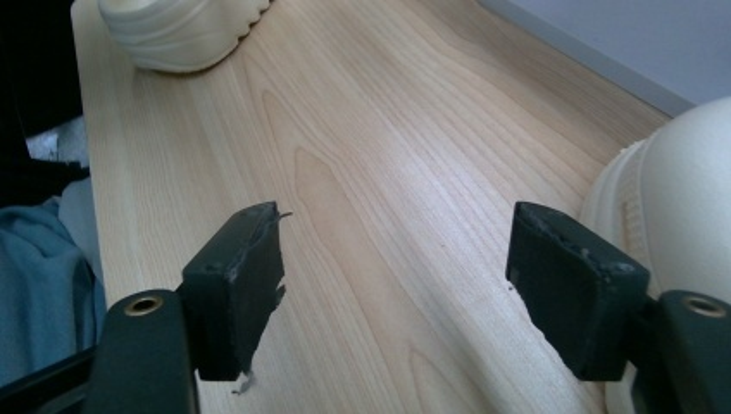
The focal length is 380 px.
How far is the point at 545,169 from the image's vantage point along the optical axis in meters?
0.184

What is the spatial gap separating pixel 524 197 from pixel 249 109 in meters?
0.177

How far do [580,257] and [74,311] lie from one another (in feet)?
0.774

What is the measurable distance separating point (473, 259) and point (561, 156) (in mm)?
71

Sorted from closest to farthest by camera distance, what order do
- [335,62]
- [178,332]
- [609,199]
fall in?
[178,332] → [609,199] → [335,62]

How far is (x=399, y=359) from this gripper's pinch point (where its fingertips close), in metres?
0.072

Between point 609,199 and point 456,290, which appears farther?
point 456,290

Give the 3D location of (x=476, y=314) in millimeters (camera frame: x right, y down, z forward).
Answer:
(47, 46, 158)

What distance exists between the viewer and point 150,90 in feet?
0.914

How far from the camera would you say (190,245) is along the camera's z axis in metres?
0.203

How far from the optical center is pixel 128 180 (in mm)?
238

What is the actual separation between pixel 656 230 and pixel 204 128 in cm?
24.2

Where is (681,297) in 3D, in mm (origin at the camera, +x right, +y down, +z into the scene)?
(55, 16, 64)

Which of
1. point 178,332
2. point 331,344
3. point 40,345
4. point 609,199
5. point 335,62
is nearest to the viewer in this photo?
point 178,332

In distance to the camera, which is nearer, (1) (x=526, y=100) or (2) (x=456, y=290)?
(2) (x=456, y=290)

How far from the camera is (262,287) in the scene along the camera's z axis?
7.8cm

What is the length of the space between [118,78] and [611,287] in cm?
35.0

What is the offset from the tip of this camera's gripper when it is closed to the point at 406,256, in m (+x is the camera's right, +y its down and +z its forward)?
(0.011, 0.017, 0.064)

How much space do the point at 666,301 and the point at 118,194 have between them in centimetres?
26.8

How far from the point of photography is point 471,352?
15.1 cm

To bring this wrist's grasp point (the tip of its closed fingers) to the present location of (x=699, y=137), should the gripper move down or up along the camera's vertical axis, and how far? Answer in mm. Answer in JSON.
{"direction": "up", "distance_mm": 28}

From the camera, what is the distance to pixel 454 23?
0.815ft

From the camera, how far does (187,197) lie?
0.723 feet

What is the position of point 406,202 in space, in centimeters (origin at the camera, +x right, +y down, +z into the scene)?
(2.1, -0.2, 19.0)

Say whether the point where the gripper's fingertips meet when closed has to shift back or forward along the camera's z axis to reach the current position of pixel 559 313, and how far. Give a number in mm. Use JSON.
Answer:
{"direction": "back", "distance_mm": 35}

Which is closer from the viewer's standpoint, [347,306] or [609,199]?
[609,199]

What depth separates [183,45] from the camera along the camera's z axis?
25.2cm
